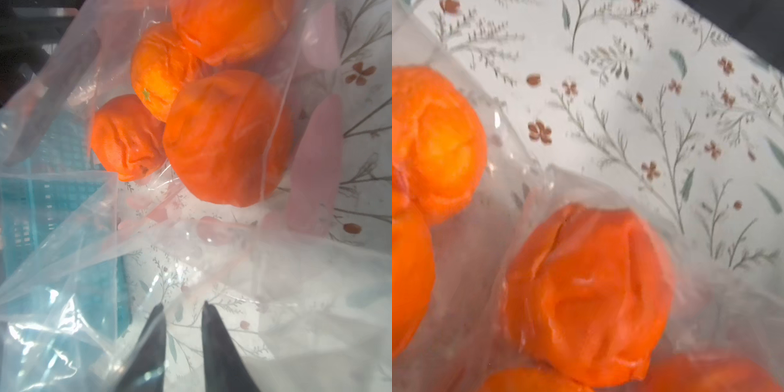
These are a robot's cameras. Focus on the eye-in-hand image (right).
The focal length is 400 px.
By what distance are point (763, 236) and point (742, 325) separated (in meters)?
0.068

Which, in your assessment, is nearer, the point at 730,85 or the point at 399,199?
the point at 399,199

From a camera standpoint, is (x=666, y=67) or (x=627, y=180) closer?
(x=627, y=180)

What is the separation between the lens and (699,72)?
0.354m

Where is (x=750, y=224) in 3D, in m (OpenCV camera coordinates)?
(0.108, 0.020, 0.302)

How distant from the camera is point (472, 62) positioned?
255 mm

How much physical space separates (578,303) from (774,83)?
31.5 centimetres

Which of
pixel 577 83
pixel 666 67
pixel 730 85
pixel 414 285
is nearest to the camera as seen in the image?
pixel 414 285

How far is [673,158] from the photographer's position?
0.975 feet

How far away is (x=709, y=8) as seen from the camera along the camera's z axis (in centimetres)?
46.6

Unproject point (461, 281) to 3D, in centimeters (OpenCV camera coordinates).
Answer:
(-6.4, 4.0, 19.2)

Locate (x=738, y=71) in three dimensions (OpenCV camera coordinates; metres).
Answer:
(0.124, -0.099, 0.379)

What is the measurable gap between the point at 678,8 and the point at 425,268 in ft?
1.090

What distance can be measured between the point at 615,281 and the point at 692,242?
12.5 centimetres

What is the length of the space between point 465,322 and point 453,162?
0.074 metres

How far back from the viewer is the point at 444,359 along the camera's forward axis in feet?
0.567

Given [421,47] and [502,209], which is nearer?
[502,209]

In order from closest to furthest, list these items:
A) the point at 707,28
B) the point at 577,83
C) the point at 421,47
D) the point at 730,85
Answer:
1. the point at 421,47
2. the point at 577,83
3. the point at 730,85
4. the point at 707,28

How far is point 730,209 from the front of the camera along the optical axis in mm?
299

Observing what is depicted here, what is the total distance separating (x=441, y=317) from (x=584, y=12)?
0.246 metres

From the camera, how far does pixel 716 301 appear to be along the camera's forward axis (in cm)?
25.9

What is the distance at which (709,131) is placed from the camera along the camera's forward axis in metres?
0.326

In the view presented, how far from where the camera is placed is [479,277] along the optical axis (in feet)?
0.646
